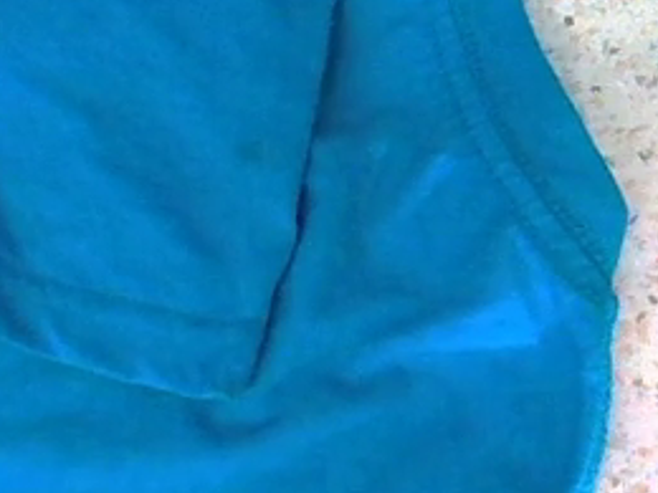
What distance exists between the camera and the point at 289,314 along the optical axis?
235 mm

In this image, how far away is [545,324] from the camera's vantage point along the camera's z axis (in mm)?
224

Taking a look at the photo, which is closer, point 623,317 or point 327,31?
point 623,317

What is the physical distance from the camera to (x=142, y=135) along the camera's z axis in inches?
9.79

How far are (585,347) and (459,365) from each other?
27mm

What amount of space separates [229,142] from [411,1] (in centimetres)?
5.3

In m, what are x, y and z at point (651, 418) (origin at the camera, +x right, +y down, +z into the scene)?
(0.068, 0.037, 0.221)

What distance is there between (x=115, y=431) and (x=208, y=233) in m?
0.053

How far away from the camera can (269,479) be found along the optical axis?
0.228 metres

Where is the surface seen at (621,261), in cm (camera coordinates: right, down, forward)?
(6.3, 0.4, 22.8)

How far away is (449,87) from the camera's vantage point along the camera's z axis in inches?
9.43

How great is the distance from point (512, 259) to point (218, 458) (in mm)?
81

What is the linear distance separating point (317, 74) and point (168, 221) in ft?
0.163

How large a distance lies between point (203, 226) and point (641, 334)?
101 millimetres

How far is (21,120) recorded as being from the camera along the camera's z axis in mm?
255

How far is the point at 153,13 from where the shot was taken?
0.834 ft

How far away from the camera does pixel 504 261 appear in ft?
0.749

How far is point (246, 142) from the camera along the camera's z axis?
244mm

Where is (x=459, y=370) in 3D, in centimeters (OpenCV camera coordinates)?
(2.8, 2.8, 22.6)
